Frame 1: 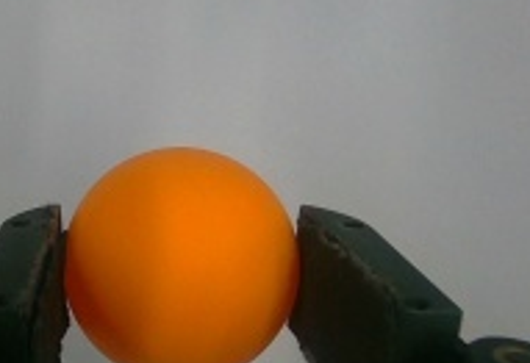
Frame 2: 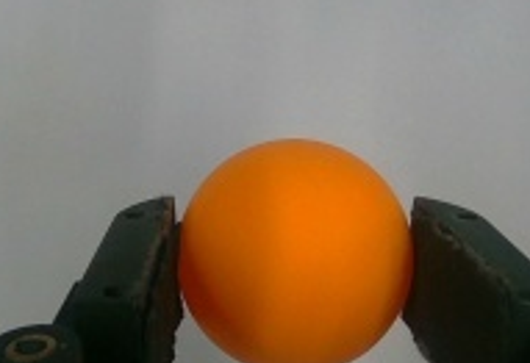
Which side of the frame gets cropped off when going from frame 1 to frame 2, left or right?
right
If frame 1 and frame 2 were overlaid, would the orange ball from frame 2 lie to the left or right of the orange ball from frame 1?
right
